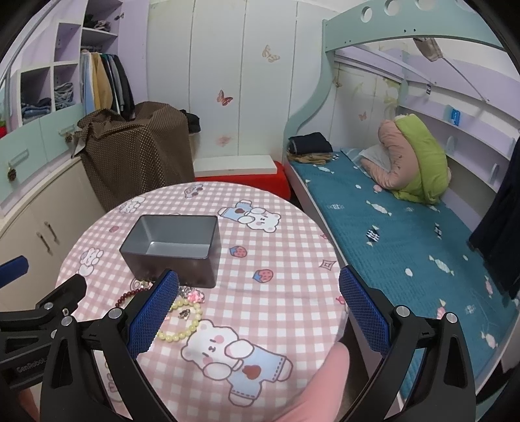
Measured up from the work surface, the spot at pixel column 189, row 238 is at 1.7 cm.
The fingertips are 15.2 cm off the work surface.
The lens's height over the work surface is 25.7 cm.
